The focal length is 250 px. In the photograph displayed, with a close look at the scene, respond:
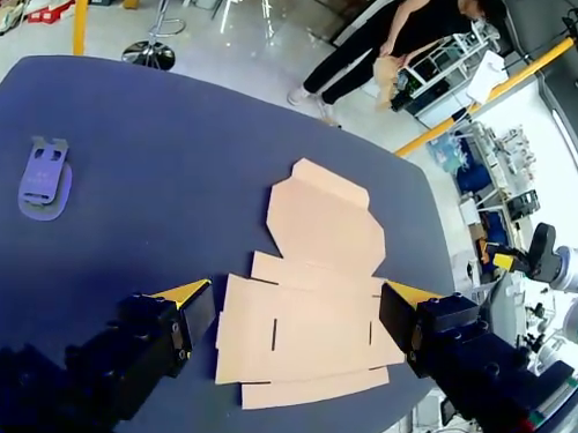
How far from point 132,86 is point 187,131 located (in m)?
0.130

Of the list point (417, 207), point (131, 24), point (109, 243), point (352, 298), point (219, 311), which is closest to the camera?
point (109, 243)

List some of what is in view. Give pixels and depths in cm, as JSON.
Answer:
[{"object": "flat box", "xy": [319, 226], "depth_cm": 39.5}]

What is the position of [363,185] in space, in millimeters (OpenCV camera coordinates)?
(162, -67, 511)

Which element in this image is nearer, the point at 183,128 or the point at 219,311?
the point at 219,311

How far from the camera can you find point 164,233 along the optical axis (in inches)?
10.34

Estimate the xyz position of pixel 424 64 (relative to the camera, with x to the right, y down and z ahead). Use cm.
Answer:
(189.6, -209.9, 252.5)

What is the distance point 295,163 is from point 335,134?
0.166 meters

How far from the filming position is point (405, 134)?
2825 mm

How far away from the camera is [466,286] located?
1.742 m

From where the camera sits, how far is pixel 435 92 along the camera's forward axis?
289.2 centimetres

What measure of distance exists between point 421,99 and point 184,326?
4.054 metres

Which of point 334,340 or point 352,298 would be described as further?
point 352,298

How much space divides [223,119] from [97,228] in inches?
9.99

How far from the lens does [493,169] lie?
305.0cm

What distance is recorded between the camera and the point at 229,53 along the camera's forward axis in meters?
1.542

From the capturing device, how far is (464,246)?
284.0 centimetres

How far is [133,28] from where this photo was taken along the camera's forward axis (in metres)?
1.095
